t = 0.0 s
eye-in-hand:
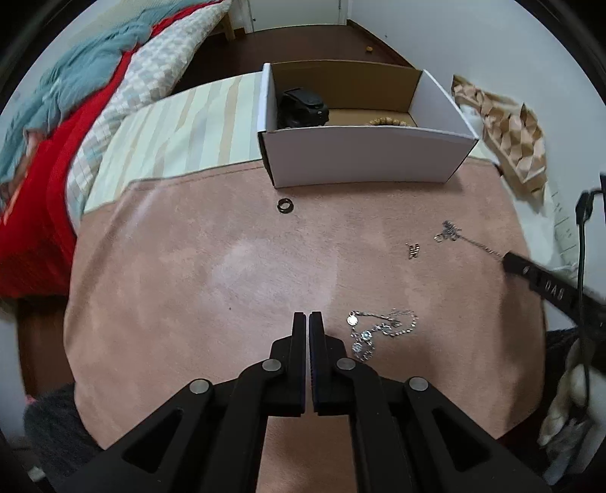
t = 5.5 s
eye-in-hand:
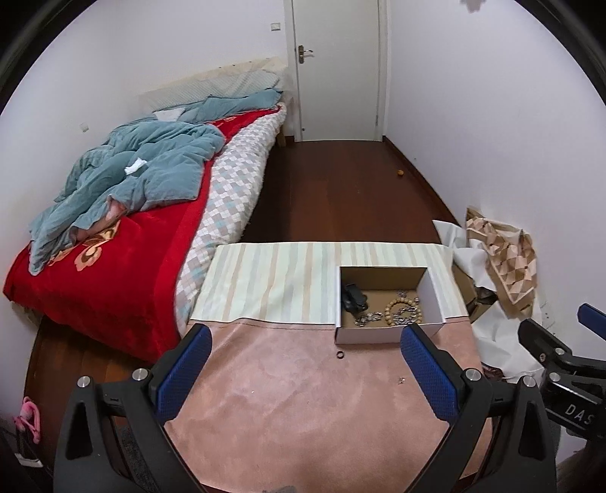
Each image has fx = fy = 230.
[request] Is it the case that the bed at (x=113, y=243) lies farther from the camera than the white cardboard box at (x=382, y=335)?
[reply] yep
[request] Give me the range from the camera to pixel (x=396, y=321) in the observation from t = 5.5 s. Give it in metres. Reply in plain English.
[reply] The camera sees pixel (x=396, y=321) in the observation from t = 5.5 s at a depth of 0.394 m.
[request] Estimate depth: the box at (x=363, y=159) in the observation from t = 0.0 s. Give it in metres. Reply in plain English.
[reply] The box at (x=363, y=159) in the observation from t = 0.0 s lies at roughly 0.172 m from the camera.
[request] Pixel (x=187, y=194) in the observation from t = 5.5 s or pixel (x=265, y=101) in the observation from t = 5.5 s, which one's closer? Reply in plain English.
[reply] Of pixel (x=265, y=101) in the observation from t = 5.5 s and pixel (x=187, y=194) in the observation from t = 5.5 s, the one in front from the camera's view is pixel (x=187, y=194) in the observation from t = 5.5 s.
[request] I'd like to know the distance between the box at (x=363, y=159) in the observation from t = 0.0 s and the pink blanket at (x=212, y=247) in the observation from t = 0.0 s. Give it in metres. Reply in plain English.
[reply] The distance from the box at (x=363, y=159) in the observation from t = 0.0 s to the pink blanket at (x=212, y=247) in the observation from t = 0.0 s is 0.146 m.
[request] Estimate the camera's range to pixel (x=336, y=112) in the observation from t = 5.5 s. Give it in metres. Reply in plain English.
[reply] The camera sees pixel (x=336, y=112) in the observation from t = 5.5 s at a depth of 1.973 m.
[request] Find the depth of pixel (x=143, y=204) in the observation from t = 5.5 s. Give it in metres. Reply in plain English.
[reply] The depth of pixel (x=143, y=204) in the observation from t = 5.5 s is 0.628 m.
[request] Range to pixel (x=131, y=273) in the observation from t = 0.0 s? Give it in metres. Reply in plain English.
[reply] Pixel (x=131, y=273) in the observation from t = 0.0 s appears at a camera distance of 0.182 m.
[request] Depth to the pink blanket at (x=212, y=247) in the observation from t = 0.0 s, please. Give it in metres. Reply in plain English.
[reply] The distance between the lens and the pink blanket at (x=212, y=247) in the observation from t = 0.0 s is 0.189 m.
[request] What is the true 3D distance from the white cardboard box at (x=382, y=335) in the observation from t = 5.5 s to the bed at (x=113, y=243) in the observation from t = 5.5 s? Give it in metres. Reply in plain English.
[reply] distance from the white cardboard box at (x=382, y=335) in the observation from t = 5.5 s to the bed at (x=113, y=243) in the observation from t = 5.5 s is roughly 0.734 m
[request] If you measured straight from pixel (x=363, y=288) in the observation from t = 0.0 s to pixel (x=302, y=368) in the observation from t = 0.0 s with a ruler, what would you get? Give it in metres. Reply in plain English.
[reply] The 3D distance between pixel (x=363, y=288) in the observation from t = 0.0 s and pixel (x=302, y=368) in the observation from t = 0.0 s comes to 0.107 m.
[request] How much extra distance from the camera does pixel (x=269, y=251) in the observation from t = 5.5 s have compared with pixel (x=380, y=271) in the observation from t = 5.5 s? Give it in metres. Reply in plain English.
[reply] The distance from the camera to pixel (x=269, y=251) in the observation from t = 5.5 s exceeds that to pixel (x=380, y=271) in the observation from t = 5.5 s by 0.131 m.
